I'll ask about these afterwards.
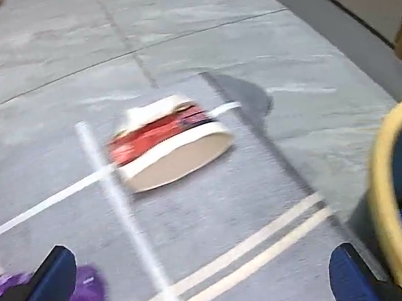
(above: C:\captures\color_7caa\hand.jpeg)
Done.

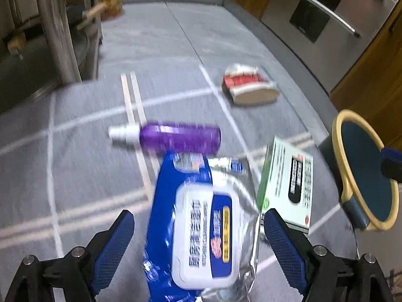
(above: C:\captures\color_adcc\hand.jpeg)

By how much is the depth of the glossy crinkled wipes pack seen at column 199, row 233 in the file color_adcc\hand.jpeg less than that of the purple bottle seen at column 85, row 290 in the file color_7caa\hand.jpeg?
0.044 m
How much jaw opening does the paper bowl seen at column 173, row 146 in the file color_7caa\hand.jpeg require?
0.093 m
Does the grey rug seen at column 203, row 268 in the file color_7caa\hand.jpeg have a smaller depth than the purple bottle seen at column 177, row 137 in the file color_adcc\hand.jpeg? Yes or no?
No
